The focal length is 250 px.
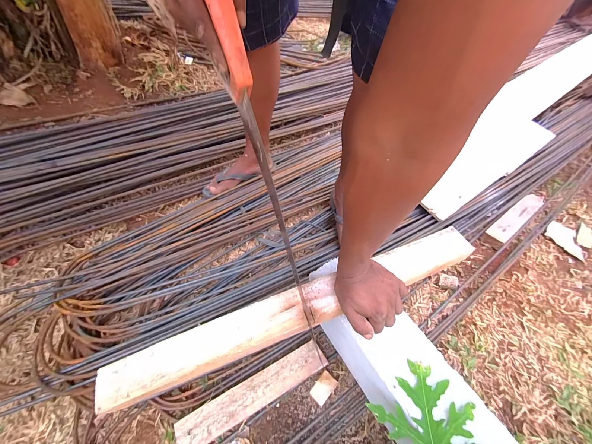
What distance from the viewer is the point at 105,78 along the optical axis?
3.447 ft

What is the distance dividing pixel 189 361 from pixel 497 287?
79.3 centimetres

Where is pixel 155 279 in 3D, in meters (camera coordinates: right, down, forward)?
(-0.377, 0.155, 0.669)

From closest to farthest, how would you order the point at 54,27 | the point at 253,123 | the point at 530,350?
the point at 253,123, the point at 530,350, the point at 54,27

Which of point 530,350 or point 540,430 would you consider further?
point 530,350

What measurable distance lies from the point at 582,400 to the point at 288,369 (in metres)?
0.646

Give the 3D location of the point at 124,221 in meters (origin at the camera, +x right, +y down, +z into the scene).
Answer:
(-0.554, -0.001, 0.810)

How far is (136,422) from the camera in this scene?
1.777ft

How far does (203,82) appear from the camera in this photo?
4.112 feet

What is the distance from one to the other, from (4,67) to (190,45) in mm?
743

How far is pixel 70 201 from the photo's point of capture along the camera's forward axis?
803mm

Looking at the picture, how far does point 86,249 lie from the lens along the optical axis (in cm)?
75.5

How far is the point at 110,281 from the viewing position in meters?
0.616

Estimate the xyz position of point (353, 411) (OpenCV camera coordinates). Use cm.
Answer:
(12.0, 39.5, 52.2)

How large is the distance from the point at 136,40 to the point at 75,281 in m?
1.382

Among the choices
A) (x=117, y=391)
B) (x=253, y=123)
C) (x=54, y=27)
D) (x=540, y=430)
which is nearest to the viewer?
(x=253, y=123)

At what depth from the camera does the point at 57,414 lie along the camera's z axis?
527 mm

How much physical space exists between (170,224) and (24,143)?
0.666m

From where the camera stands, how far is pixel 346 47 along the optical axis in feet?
5.692

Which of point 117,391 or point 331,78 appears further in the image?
point 331,78

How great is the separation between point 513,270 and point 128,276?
1.069 metres

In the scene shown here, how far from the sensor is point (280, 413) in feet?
1.765
